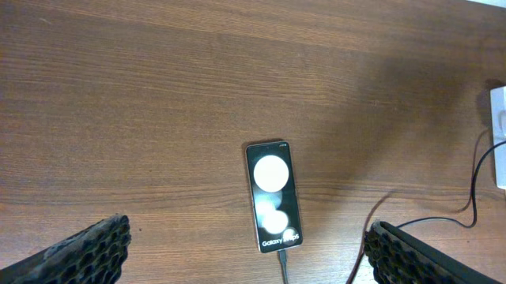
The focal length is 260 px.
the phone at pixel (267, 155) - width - 7.1 cm
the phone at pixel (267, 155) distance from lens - 40.2 cm
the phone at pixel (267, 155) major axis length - 16.6 cm
